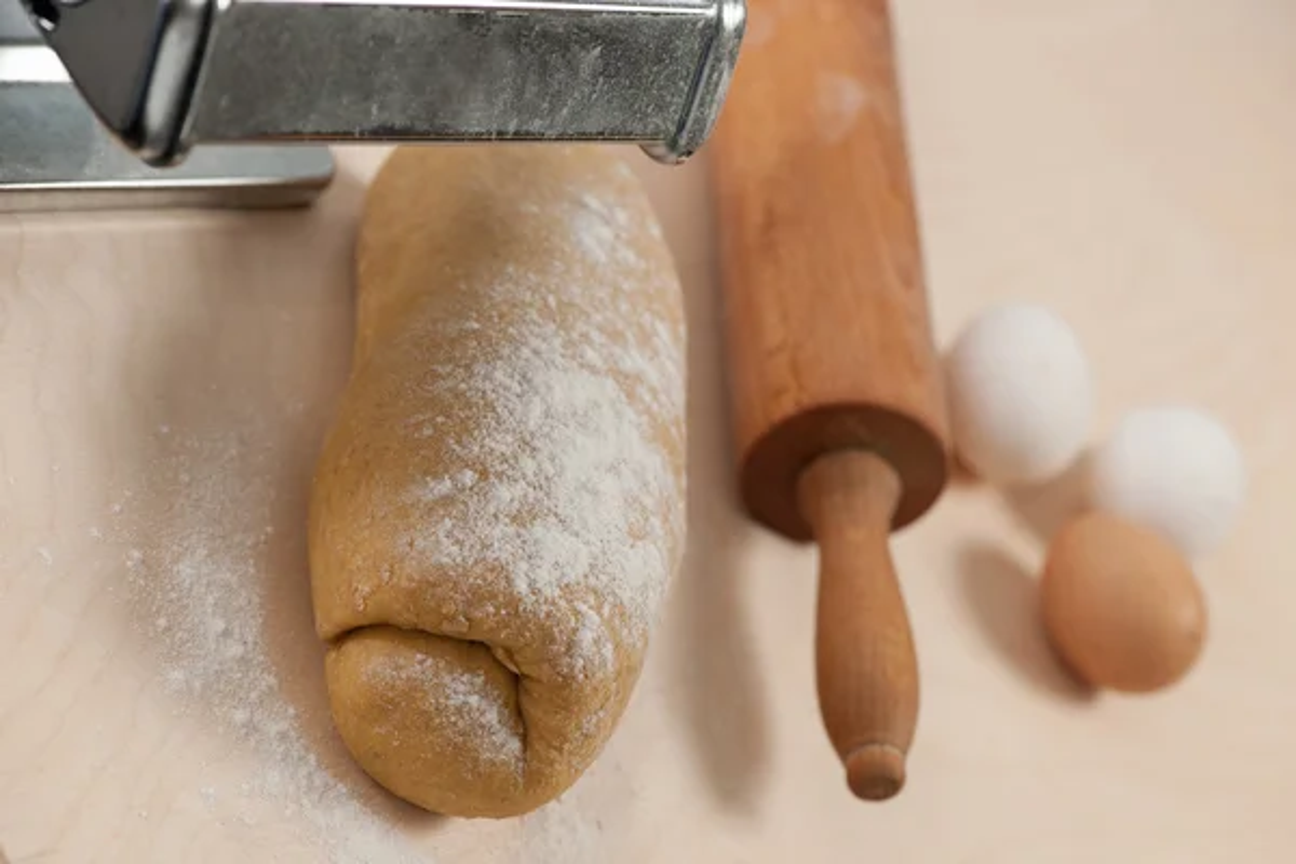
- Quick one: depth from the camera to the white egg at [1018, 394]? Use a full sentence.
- The white egg at [1018, 394] appears at a camera distance of 73.6 cm.
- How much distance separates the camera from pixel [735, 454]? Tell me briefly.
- Along the camera's viewing axis, pixel [735, 454] is 71.2 cm out.
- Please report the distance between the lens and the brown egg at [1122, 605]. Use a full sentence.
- The camera's distance to the brown egg at [1122, 605] comes out to 70.3 cm.
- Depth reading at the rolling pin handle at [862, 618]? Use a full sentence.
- The rolling pin handle at [862, 618] is at a depth of 64.5 cm.
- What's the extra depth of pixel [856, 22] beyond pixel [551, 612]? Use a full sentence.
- How much farther pixel [856, 22] is than pixel [551, 612] from the camera: 21.8 cm.
